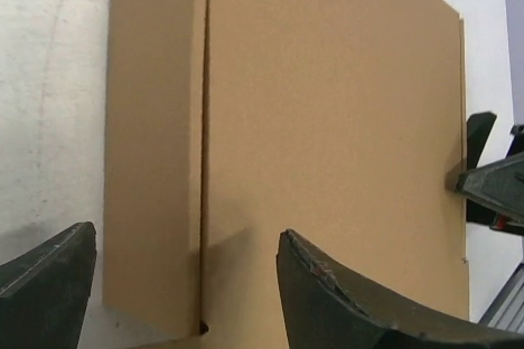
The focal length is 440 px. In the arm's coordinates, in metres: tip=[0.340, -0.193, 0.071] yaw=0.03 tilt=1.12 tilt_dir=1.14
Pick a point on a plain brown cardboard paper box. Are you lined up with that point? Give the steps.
Plain brown cardboard paper box: at (327, 131)
Where the gripper would land, going straight down: (170, 235)
Offset right in the image: about 0.082 m
Offset up in the image: about 0.046 m
Image right, in the arm's axes = (cos(yaw), sin(yaw)) = (cos(0.03), sin(0.03)) = (1.000, 0.030)
Image up, in the arm's axes = (-sin(yaw), cos(yaw)) = (-0.030, 1.000)
Move = offset right * image right + offset up * image up = 0.082 * (1.000, 0.030) + 0.046 * (-0.030, 1.000) = (0.081, 0.048) m
Goal = tip + move = (0.340, -0.193) + (0.081, 0.048) = (0.421, -0.145) m
Length of the move = sqrt(0.081^2 + 0.048^2) = 0.094 m
Lined up (within 0.02 m)? 0.094 >= 0.02, so no
